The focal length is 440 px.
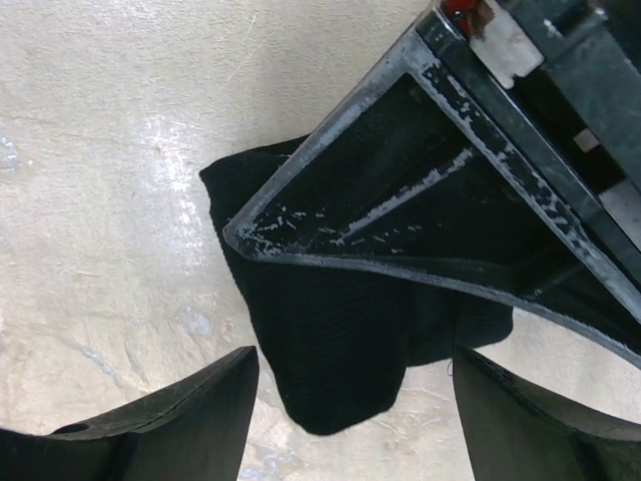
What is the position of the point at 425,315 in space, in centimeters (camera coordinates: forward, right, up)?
(16.8, 4.2, -2.9)

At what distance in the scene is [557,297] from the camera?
0.323ft

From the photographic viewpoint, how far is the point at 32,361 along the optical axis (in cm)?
18.3

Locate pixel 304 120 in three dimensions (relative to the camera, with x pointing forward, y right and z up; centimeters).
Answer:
(15.3, -0.5, 4.2)

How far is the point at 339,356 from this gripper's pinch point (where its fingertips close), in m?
0.006

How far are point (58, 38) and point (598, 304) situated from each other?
17.6 centimetres

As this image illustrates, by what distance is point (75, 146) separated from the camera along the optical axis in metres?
0.157

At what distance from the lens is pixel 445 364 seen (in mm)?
184

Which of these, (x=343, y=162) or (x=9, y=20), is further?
(x=9, y=20)

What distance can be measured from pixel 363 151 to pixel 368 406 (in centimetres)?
9.3

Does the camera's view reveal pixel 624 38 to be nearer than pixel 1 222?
Yes

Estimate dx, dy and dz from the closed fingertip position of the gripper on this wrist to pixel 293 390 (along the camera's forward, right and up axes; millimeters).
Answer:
(4, -20, -13)

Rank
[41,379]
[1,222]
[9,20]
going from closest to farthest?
1. [9,20]
2. [1,222]
3. [41,379]

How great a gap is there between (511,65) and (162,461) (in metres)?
0.085

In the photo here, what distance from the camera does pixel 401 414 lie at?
0.630ft

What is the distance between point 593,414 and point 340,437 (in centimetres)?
13.7

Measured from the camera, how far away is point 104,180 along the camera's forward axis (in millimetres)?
160

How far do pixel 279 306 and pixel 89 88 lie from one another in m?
0.096

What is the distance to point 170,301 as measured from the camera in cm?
17.5

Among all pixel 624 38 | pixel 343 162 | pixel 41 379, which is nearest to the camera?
pixel 624 38

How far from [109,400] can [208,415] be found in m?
0.117

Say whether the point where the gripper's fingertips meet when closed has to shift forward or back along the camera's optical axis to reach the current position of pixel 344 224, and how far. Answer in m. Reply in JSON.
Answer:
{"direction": "back", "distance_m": 0.033}

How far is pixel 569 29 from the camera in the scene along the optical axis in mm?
60

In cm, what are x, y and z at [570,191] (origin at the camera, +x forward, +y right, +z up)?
(7.8, 4.8, 0.9)

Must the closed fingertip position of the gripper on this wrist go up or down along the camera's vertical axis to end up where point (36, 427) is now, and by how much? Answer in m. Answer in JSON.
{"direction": "down", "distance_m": 0.041}

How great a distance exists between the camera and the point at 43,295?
0.174m
